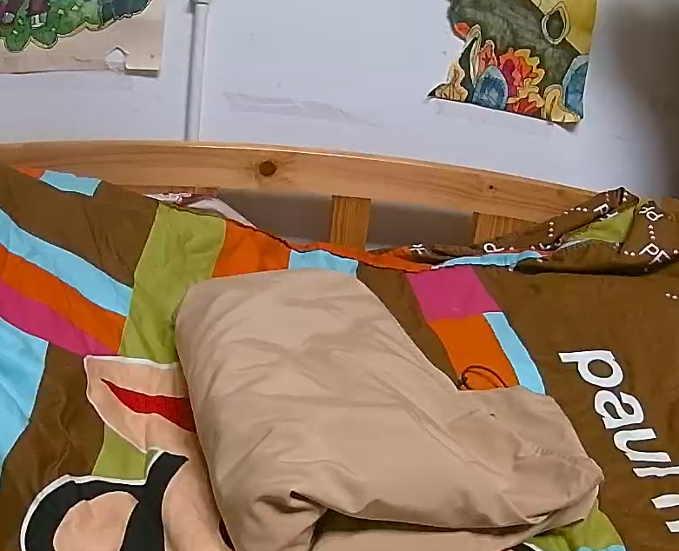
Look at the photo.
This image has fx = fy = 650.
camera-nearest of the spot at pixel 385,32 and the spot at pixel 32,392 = The spot at pixel 32,392.
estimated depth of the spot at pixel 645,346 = 0.660 m.
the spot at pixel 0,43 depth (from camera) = 0.741 m.
